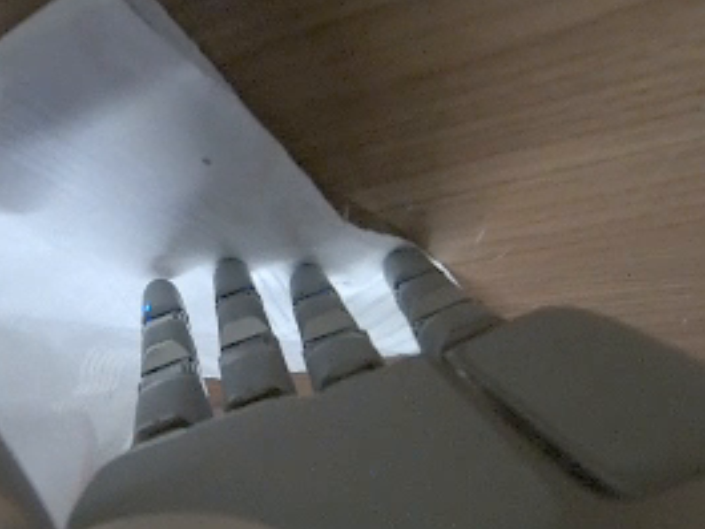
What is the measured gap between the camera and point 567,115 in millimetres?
148

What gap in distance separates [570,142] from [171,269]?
10.5 cm

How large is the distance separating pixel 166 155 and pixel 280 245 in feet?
0.144

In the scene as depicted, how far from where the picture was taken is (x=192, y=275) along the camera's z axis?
6.79 inches

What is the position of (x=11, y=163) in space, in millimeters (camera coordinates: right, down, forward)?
(-84, -23, 130)

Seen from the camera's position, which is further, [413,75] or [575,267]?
[575,267]

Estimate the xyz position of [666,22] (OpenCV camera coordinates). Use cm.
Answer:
(5.2, -4.0, 12.7)

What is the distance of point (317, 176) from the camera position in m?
0.158

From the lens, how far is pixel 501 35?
126mm

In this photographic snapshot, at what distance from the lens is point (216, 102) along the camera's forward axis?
12.3 centimetres

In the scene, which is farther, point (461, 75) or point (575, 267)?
point (575, 267)

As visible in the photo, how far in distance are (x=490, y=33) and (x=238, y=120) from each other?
0.166 ft

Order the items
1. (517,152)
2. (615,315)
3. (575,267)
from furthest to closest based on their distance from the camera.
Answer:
(615,315) → (575,267) → (517,152)

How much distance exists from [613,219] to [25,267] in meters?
0.169

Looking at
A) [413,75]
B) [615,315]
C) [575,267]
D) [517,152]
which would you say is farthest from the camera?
[615,315]

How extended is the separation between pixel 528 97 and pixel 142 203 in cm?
9.0

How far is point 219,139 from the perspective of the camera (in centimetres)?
13.1

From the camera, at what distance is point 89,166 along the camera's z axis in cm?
13.3

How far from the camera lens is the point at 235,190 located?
0.146 meters

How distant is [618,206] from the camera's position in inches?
7.15

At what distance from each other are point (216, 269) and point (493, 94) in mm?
78

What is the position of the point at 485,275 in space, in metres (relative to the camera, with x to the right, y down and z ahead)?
(0.039, 0.003, 0.216)
